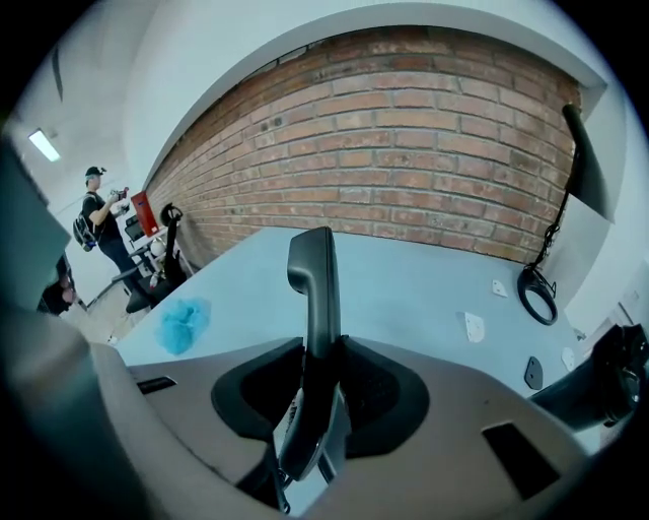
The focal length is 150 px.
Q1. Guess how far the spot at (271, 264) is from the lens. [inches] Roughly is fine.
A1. The depth is 18in.

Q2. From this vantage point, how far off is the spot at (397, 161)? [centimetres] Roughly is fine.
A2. The camera is 37cm from the spot at (397, 161).

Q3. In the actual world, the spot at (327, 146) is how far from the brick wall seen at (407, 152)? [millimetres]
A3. I get 245mm.

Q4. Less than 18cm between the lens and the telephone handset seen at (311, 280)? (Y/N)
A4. Y

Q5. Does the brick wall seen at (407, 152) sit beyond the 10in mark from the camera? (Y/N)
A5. Y

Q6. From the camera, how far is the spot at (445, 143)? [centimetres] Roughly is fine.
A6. It's 29cm away.

